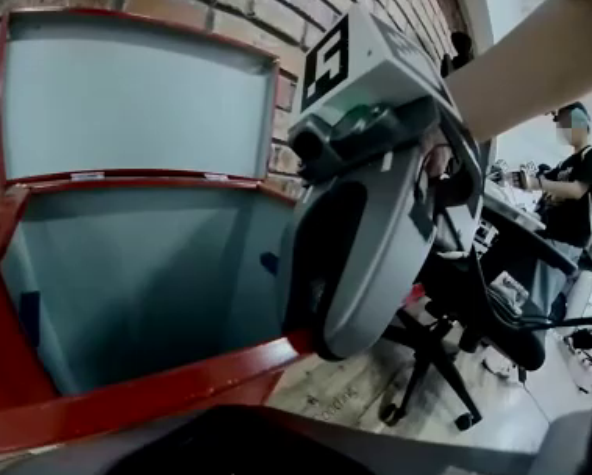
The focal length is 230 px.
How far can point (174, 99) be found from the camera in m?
0.28

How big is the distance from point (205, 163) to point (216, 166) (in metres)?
0.02

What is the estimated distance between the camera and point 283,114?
0.43 metres

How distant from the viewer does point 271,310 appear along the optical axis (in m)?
0.39

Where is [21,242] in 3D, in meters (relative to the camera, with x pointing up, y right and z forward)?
(0.015, -0.294, 0.150)

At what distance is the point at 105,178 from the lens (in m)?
0.20

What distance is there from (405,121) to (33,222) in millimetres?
336

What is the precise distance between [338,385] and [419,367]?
286 millimetres

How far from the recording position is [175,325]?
381 millimetres

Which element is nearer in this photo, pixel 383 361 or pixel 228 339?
pixel 228 339

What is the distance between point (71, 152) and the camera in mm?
184

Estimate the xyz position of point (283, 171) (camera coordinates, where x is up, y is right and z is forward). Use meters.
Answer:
(0.136, -0.022, 0.495)

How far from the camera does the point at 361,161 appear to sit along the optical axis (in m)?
0.14

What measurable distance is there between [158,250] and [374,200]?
297 millimetres

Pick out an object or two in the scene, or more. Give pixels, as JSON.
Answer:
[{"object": "person", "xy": [570, 178]}]

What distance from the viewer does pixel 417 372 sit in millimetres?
699

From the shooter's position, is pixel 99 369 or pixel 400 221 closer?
pixel 400 221

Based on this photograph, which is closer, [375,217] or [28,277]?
[375,217]
